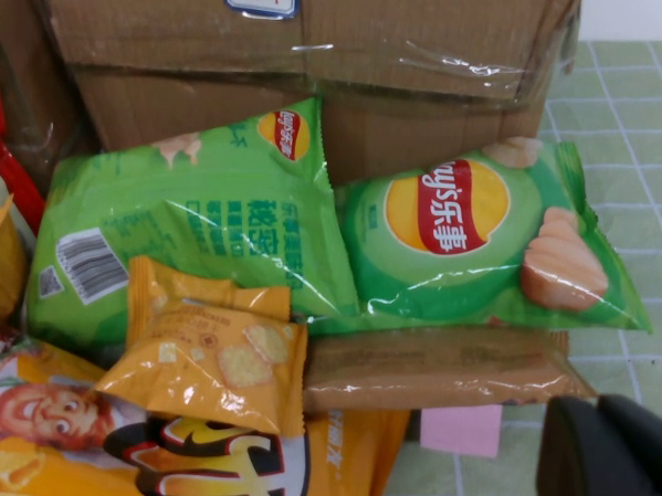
- Which one is deeper in the image, the green bags near (193, 228) or the spot at pixel (379, 159)?
- the spot at pixel (379, 159)
- Please compare the spot at pixel (87, 137) and the spot at pixel (247, 360) and say which is nearer to the camera.
- the spot at pixel (247, 360)
- In terms of depth, which comes first from the camera: the spot at pixel (27, 170) or the spot at pixel (150, 287)?
- the spot at pixel (150, 287)
- Depth estimate for the spot at pixel (104, 381), please.
- 0.273 m
- In this picture, how far from the camera is the spot at pixel (444, 386)?
- 0.286 m
